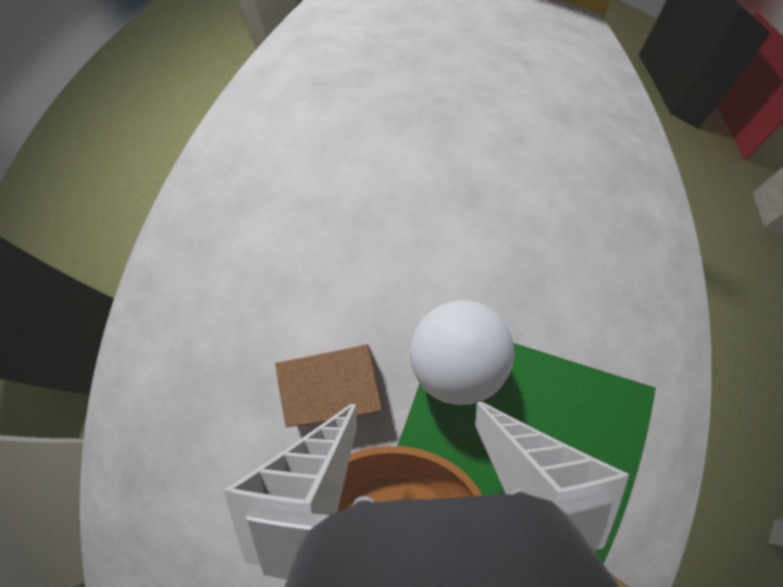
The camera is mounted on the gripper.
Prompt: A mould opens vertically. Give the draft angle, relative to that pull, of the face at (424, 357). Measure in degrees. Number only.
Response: 37

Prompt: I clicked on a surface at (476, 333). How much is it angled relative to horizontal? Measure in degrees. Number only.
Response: 11

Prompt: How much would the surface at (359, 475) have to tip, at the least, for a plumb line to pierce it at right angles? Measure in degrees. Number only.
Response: 41

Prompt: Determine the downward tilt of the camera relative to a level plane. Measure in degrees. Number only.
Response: 71

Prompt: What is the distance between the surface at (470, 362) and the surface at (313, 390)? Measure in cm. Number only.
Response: 10.4

